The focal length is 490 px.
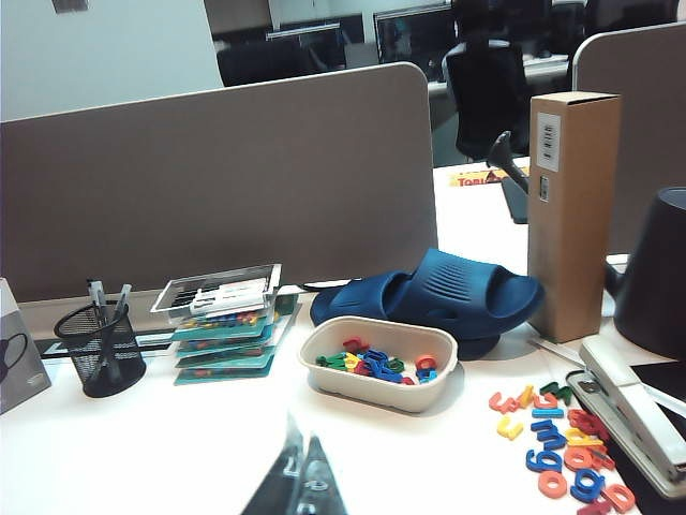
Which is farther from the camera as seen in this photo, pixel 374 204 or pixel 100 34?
pixel 100 34

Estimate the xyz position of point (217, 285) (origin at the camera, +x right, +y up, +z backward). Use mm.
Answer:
(-200, -45, -740)

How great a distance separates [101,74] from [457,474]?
2452 millimetres

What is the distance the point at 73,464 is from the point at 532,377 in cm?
52.5

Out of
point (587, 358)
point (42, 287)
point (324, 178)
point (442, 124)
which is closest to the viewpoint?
point (587, 358)

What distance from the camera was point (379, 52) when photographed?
399.4 centimetres

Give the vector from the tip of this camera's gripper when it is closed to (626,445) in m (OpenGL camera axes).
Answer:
(0.262, -0.136, -0.351)

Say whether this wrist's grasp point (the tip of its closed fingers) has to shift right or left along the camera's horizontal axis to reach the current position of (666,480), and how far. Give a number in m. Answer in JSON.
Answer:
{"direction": "right", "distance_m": 0.275}

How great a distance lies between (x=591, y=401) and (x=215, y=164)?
0.58m

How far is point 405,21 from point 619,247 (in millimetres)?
3589

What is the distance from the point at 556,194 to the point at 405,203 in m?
0.25

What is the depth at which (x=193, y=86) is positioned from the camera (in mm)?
2487

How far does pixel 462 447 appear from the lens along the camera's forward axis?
1.594 ft

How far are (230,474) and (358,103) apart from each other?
1.630ft

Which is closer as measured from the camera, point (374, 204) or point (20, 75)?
point (374, 204)

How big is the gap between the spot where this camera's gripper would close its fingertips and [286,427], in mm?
481

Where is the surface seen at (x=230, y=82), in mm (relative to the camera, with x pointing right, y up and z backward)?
(-469, 690, -1945)

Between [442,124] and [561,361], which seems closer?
[561,361]

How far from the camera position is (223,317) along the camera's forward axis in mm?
691

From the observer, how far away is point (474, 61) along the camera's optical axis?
2.88 m

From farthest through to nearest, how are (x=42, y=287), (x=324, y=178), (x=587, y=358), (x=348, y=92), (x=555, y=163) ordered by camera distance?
(x=42, y=287) → (x=324, y=178) → (x=348, y=92) → (x=555, y=163) → (x=587, y=358)

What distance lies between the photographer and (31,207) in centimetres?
78.6

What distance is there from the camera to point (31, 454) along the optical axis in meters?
0.56

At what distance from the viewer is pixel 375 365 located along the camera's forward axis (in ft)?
1.95

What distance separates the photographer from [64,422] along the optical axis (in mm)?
610

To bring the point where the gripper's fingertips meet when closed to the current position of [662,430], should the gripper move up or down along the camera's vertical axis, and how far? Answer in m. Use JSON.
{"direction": "down", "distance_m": 0.112}

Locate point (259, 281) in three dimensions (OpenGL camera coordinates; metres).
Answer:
(-0.134, -0.039, -0.733)
